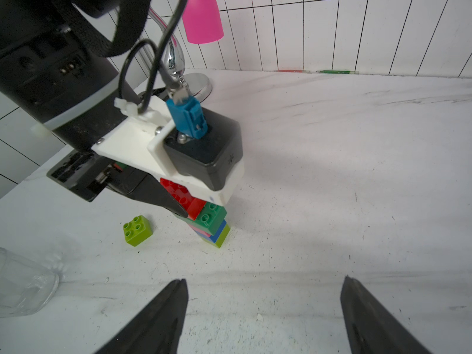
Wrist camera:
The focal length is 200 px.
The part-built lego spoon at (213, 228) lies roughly 6.3 inches from the fingertips.
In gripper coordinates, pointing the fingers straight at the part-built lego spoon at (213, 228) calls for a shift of 2.5 inches to the left and 2.8 inches down.
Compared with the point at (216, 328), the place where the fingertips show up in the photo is higher.
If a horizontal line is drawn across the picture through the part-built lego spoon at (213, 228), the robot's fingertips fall below it.
